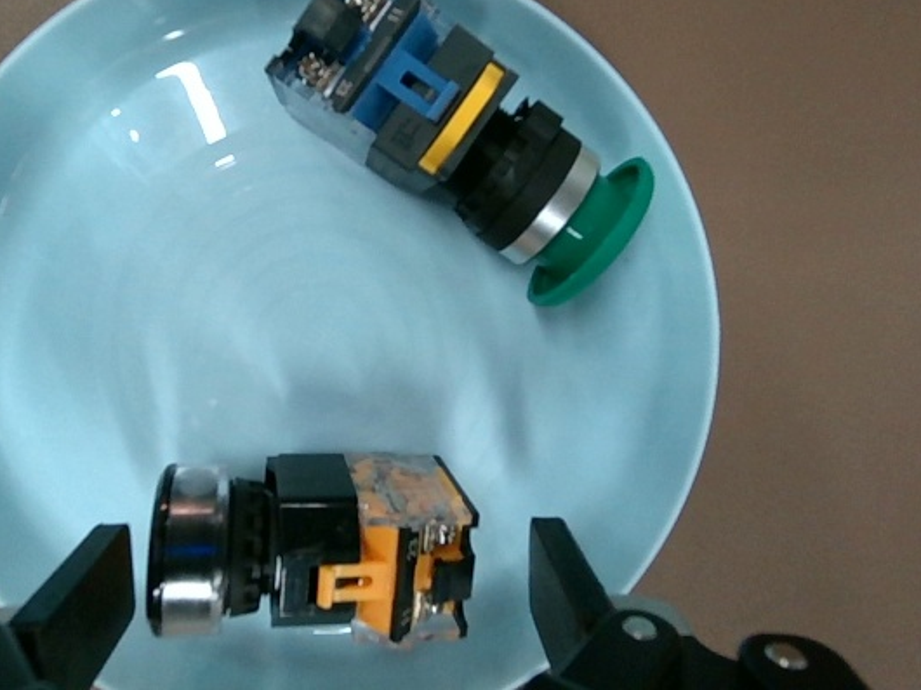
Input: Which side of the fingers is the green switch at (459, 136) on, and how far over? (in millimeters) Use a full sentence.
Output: Centering the tool tip on the green switch at (459, 136) calls for a sideways translation of 26 millimeters to the right.
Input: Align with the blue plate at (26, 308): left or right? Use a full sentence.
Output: Horizontally, the blue plate at (26, 308) is offset from the gripper to the left.
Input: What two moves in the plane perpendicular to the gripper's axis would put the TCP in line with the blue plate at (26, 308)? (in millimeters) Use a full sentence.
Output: To line the gripper up with the blue plate at (26, 308) in its own frame, it should move 76 millimeters to the left and 55 millimeters up.
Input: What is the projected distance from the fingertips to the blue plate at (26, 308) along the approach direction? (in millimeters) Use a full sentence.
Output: Projected onto the approach axis, the distance from the fingertips to the blue plate at (26, 308) comes to 6 millimeters.
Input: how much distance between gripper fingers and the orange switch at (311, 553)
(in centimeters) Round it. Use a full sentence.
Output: Right now, the orange switch at (311, 553) is 3 centimeters from the gripper tips.
